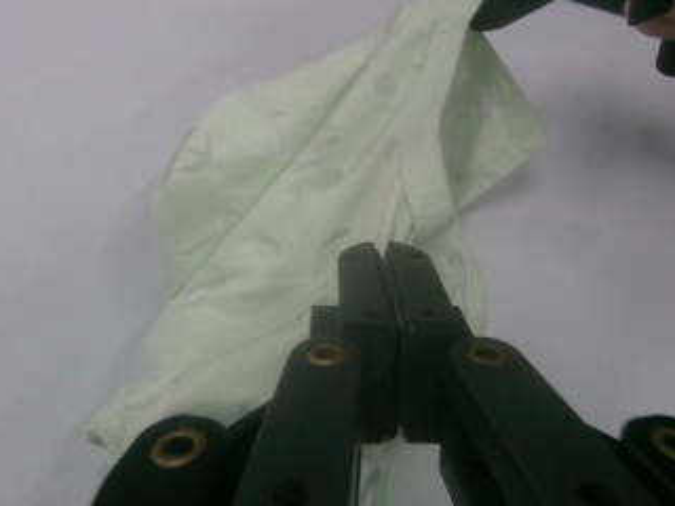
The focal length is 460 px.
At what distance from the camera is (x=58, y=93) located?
0.238 m

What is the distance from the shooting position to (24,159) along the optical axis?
8.13 inches

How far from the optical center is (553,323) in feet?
0.607

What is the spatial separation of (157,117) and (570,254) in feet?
0.694

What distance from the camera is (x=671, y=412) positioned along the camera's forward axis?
167 mm

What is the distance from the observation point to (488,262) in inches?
7.87

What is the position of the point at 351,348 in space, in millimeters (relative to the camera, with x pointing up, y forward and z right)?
(-15, 72, 2)

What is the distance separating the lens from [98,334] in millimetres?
159

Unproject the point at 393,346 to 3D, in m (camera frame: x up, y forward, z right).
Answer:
(-0.016, 0.079, 0.010)

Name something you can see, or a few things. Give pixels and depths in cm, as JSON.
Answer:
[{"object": "green fabric", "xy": [311, 180], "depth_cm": 14.1}]

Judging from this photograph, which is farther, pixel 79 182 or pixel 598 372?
pixel 79 182

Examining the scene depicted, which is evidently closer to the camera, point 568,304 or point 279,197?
point 279,197

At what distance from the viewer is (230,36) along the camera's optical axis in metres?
0.288

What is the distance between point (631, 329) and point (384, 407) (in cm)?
15.6

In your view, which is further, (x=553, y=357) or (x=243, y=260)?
(x=553, y=357)

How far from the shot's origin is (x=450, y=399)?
70 mm

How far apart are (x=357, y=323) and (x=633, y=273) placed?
7.24 inches

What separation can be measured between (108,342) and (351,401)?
0.126 meters
